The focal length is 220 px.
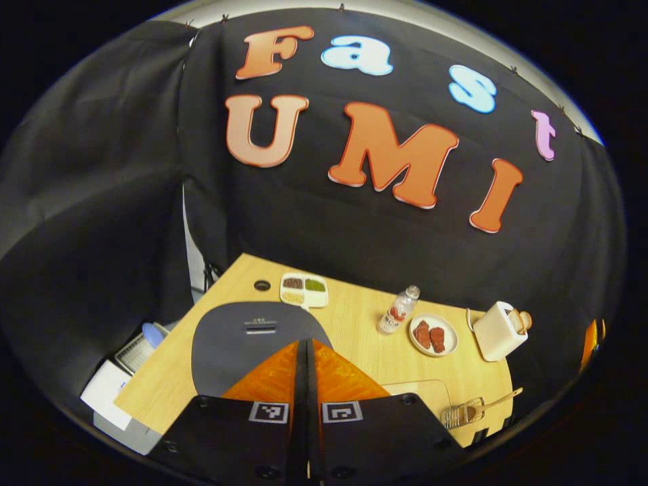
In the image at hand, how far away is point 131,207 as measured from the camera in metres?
0.567

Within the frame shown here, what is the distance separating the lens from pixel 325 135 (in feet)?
2.130

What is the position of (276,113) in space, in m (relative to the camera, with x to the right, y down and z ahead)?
(-0.161, -0.540, 0.647)

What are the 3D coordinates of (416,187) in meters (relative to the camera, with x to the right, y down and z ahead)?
(0.314, -0.211, 0.663)

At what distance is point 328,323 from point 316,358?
508 mm

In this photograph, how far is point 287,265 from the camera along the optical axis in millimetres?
921

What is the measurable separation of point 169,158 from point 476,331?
5.063 feet

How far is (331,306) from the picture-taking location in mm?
674

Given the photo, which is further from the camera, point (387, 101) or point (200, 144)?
point (200, 144)

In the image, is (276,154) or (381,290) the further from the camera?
(381,290)

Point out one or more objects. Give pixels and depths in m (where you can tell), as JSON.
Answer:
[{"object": "white toaster", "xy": [494, 331]}, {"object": "clear container", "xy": [422, 391]}, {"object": "small bottle", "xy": [398, 312], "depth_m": 0.533}, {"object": "rice cooker", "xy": [249, 337]}, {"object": "wooden table", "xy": [358, 343], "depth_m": 0.543}]

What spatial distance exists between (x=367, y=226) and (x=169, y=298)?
3.984ft

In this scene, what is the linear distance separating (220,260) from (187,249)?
8.82 inches

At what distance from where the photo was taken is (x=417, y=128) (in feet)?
1.874

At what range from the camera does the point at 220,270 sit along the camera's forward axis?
120.9cm

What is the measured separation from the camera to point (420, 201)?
0.682 m

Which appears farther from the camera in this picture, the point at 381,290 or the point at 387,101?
the point at 381,290

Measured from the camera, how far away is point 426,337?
1.916ft
